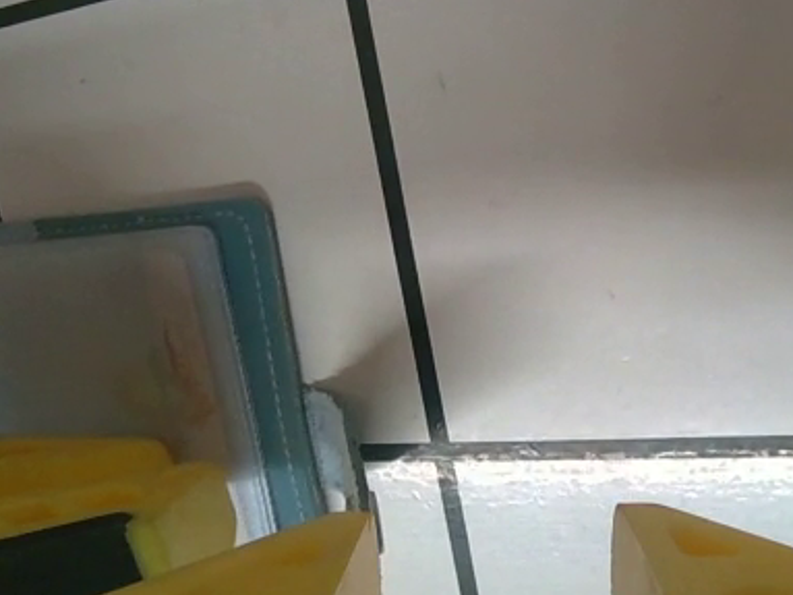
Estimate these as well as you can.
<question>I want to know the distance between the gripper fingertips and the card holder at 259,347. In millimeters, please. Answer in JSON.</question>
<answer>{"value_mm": 87}</answer>
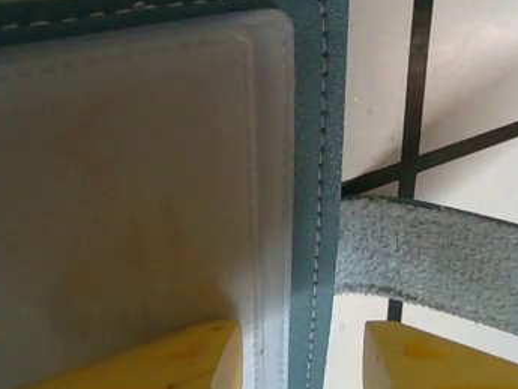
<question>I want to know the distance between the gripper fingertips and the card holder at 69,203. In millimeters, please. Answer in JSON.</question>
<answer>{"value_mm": 44}</answer>
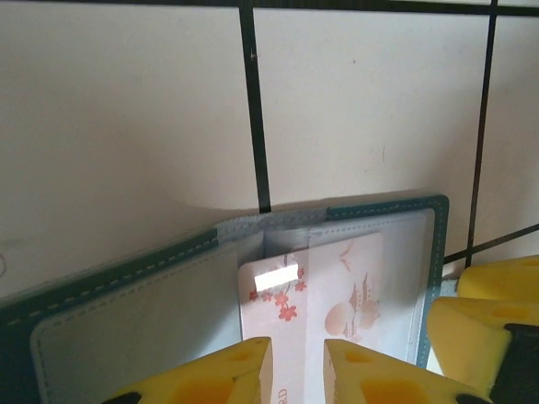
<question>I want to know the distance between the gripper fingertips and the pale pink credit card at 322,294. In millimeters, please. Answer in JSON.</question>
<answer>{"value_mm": 38}</answer>
